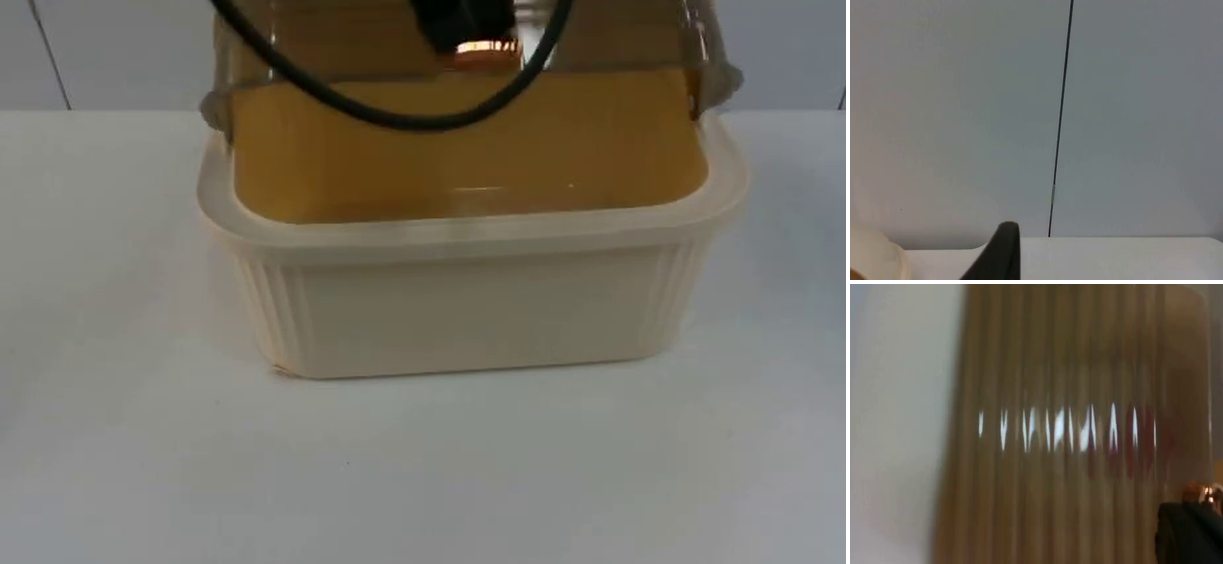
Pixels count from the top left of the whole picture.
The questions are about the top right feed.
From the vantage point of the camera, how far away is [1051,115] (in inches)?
23.31

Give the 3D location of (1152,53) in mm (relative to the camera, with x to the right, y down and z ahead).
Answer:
(176, -147, 541)

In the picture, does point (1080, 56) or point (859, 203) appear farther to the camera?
point (859, 203)

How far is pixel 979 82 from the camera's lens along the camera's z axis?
55.2 centimetres

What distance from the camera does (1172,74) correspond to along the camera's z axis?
22.19 inches

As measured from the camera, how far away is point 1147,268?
0.712 metres

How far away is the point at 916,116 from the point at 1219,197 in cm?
60.2

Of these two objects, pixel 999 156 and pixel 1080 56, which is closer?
pixel 1080 56

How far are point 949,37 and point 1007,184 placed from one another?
0.287 m

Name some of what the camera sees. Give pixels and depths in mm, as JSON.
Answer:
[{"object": "table", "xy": [1112, 256], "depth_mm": 732}, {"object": "grey wall", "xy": [966, 116], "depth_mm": 584}]

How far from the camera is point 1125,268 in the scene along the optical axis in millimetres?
709

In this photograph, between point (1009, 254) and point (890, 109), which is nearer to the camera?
point (1009, 254)

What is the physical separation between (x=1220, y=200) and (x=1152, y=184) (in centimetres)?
15.7

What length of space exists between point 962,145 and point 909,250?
0.268 m

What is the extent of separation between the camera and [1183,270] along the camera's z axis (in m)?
0.712

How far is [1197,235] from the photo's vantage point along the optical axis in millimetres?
790

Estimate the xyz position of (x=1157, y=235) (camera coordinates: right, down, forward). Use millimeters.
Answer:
(266, 188, 783)

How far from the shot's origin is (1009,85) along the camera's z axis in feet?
1.827
